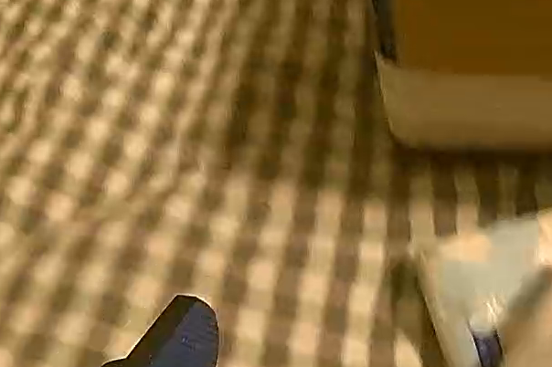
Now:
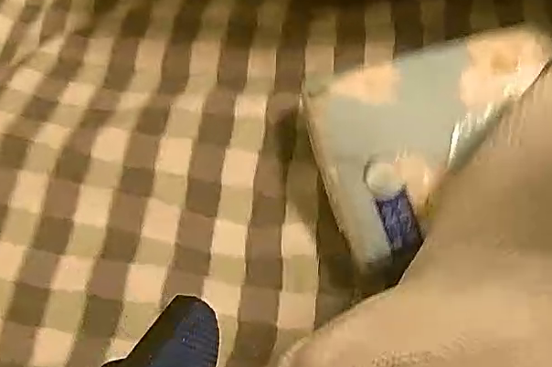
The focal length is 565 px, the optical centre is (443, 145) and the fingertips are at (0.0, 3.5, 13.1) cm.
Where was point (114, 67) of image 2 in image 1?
[253, 205]
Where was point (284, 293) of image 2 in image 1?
out of view
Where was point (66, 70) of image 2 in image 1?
[211, 203]
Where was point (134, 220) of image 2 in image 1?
[286, 337]
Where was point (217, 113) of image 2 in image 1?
[344, 255]
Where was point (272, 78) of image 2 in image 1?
[385, 228]
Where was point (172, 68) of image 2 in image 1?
[302, 211]
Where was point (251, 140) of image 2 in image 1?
[372, 278]
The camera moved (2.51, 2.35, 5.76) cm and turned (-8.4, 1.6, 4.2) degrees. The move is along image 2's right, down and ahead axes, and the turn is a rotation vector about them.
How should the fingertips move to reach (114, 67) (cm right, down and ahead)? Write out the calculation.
Same point in image 1: (253, 205)
Lens distortion: too large to triangulate
Depth by eye: about 16.0 cm
Right of the camera: about -10.7 cm
Down from the camera: about -2.5 cm
Offset = (right, down, depth) - fingertips = (-10.7, -2.5, 16.0) - (0.0, 3.5, 13.1) = (-10.7, -6.0, 2.9) cm
Between the fingers? no
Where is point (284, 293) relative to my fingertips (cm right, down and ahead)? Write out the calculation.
Same point in image 1: out of view, so can't triangulate
Depth by eye: about 13.6 cm
Right of the camera: about -4.0 cm
Down from the camera: about 3.8 cm
Offset = (right, down, depth) - fingertips = (-4.0, 3.8, 13.6) - (0.0, 3.5, 13.1) = (-4.0, 0.3, 0.5) cm
Between the fingers? maybe
